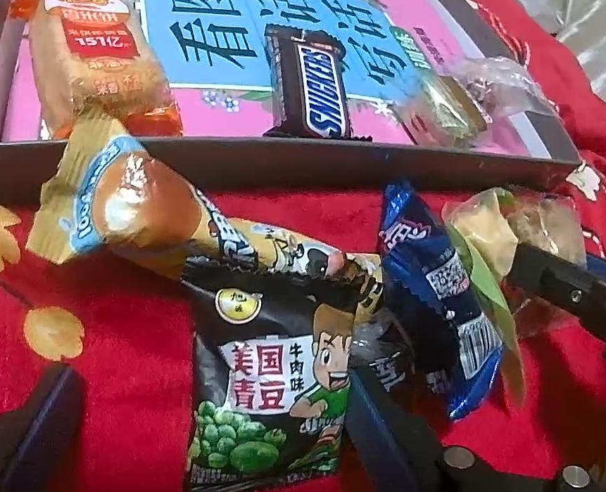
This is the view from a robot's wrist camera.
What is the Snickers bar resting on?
The Snickers bar is resting on a pink and blue surface with large Chinese characters, inside a grey rim.
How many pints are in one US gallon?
There are eight pints in one US gallon.
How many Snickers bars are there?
There is one Snickers bar.
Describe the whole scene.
Several wrapped snacks lie on a red cloth with a yellow pattern, including a black packet with green peas on it, a long cone-shaped wrapper and a shiny blue packet. Behind them, more snacks, including a Snickers bar, sit on a pink and blue surface with Chinese characters. Dark gripper parts show at the lower edges of the photo.
need distance pixel 495,119 to the long cone-shaped wrapper at pixel 154,217
(Unit: cm) Tell me briefly.
About 20.1 cm, straight-line.
